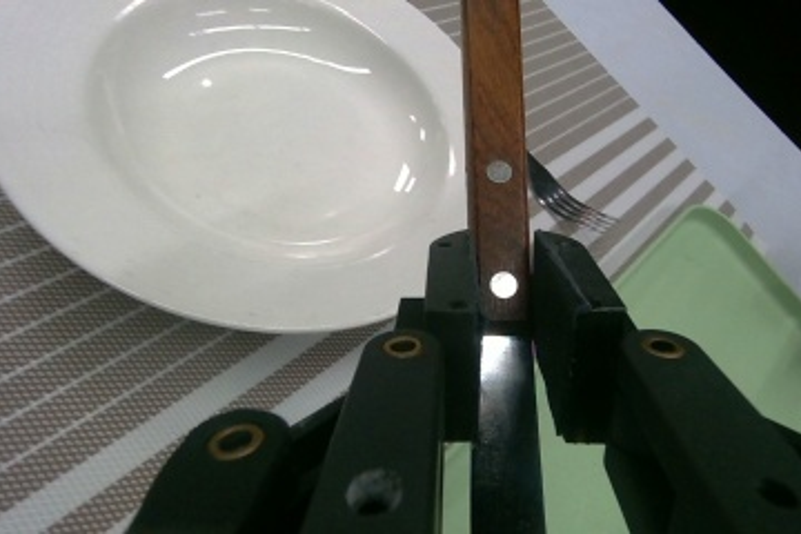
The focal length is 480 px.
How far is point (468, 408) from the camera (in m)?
0.08
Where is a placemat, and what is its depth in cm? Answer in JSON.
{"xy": [107, 372], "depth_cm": 17.0}
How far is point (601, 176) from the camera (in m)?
0.33
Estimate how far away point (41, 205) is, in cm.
15.3
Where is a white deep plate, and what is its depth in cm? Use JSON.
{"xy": [223, 136], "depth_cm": 22.1}
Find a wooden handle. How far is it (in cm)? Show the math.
Location: (490, 47)
Edges: (469, 162), (524, 160)
Span in pixels = √((524 − 469)² + (162 − 160)²) = 55 px
True span ≈ 1.1 cm
Distance = focal length × true span / span in pixels = 480 × 1.1 / 55 = 9.6 cm
